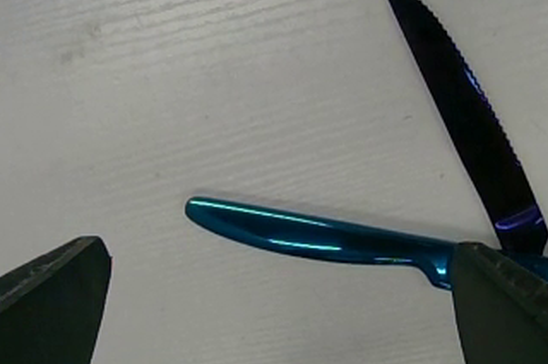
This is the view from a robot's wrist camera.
Prompt: what depth is the blue knife located at 278,231 at
Measure in centimetres.
Response: The depth is 26.5 centimeters.

Prompt: Find the left/right offset of the blue knife located at 278,231 relative to the tips of the gripper. Measure in centimetres.
Response: It's 0.5 centimeters left.

